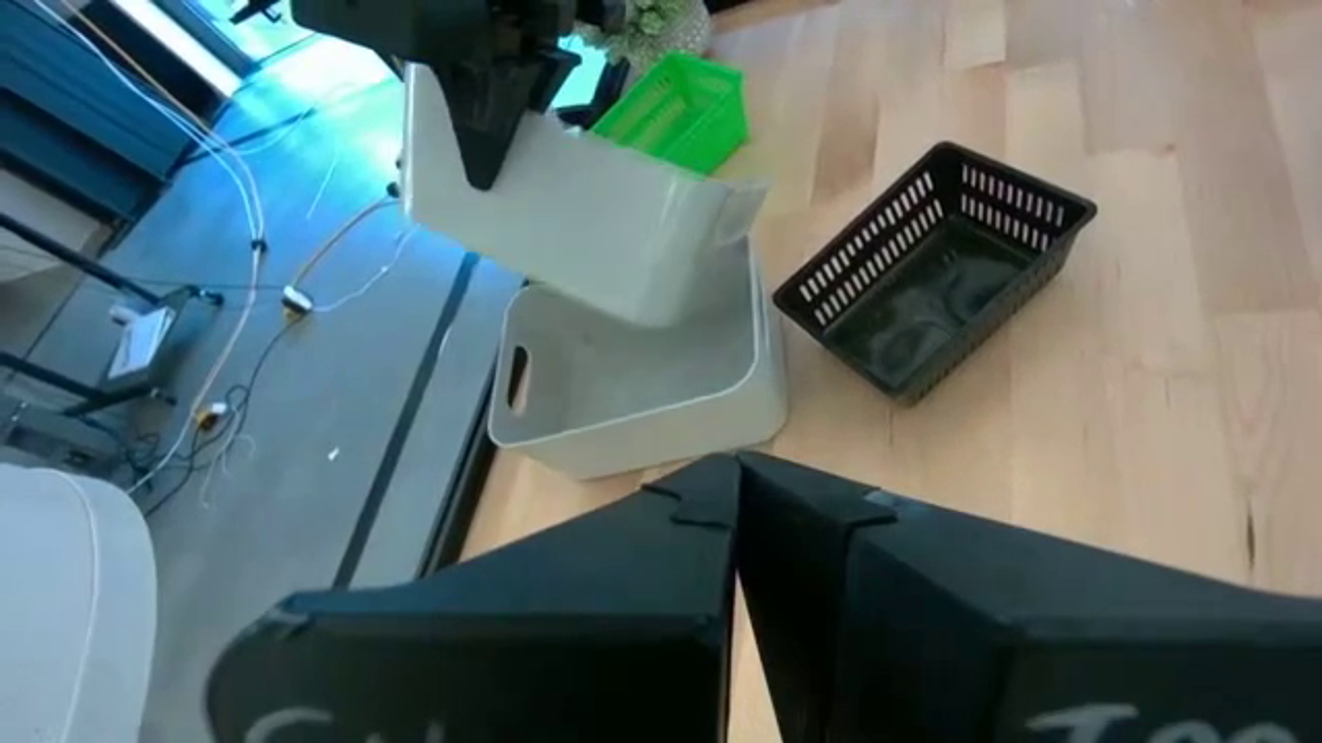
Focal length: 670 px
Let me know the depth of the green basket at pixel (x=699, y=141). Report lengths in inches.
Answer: 22
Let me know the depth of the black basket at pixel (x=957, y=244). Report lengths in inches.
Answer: 18
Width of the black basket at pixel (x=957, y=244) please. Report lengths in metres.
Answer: 0.15
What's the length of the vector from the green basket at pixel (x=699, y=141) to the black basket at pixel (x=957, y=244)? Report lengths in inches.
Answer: 9
